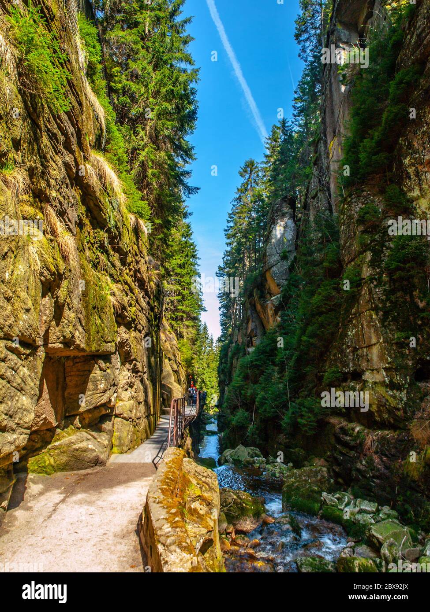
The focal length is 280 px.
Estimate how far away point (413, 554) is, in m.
5.254
